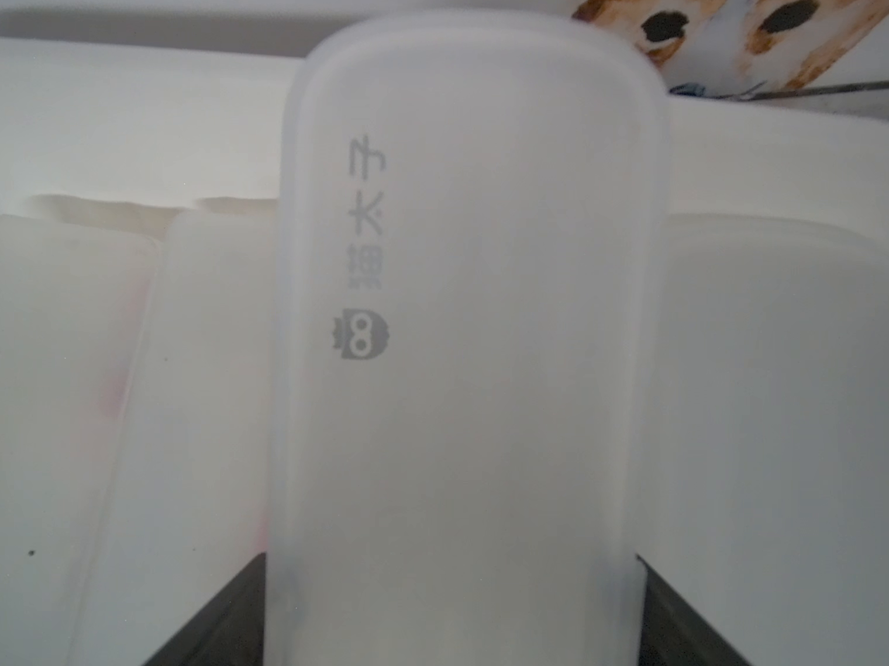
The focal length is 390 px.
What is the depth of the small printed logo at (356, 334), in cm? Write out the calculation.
Physical size ≈ 1.1 cm
Endpoints: (333, 334), (388, 334)
Size in pixels = 388 − 333 = 55 px
Depth = focal length × physical size / size in pixels = 390 × 1.1 / 55 = 7.8 cm
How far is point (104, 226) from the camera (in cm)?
13.5
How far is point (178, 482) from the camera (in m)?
0.116
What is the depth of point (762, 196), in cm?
10.0
